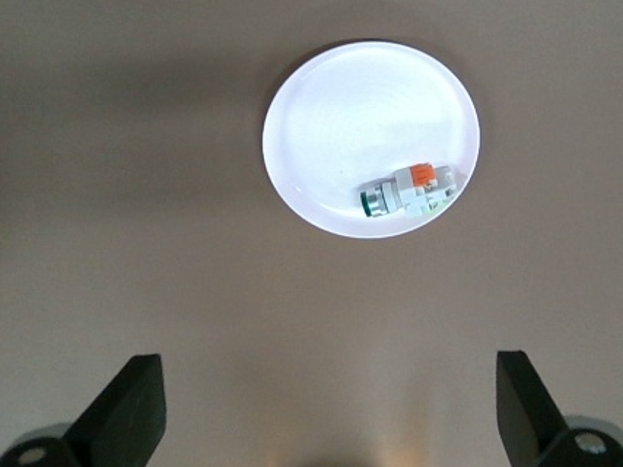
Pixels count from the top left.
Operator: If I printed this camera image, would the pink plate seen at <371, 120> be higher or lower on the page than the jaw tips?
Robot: The pink plate seen at <371, 120> is higher in the camera image.
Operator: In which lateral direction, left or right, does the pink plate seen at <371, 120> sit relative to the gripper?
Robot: Confirmed: right.
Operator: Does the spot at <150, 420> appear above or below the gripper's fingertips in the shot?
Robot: The spot at <150, 420> appears below the gripper's fingertips in the shot.
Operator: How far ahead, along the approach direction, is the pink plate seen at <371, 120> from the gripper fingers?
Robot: Around 32.9 cm forward.
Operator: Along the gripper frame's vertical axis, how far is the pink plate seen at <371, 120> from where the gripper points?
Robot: Move 5.3 cm up.
